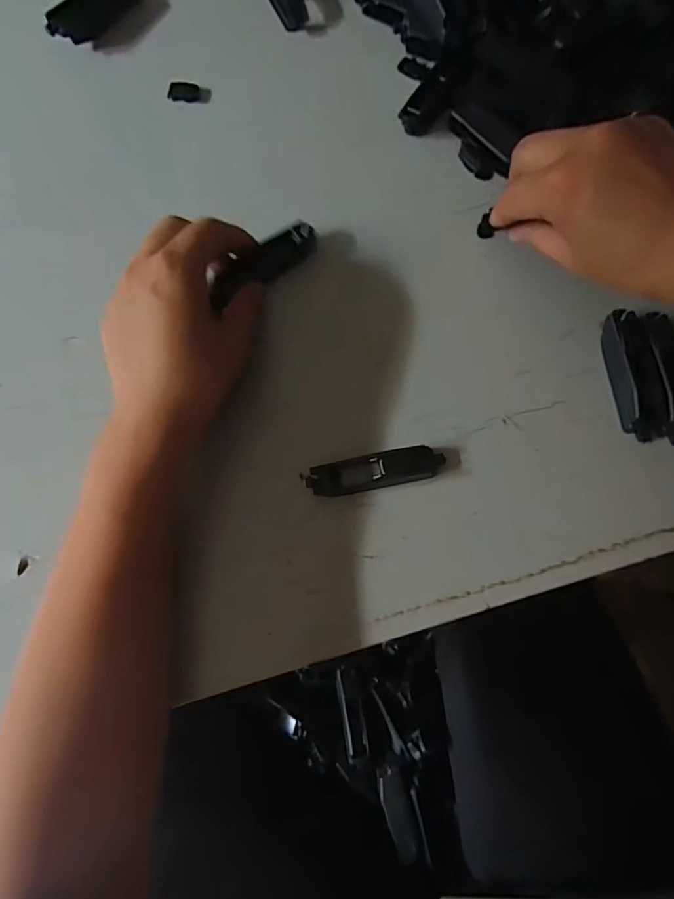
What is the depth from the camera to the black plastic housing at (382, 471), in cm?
27.9
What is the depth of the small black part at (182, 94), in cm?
34.4
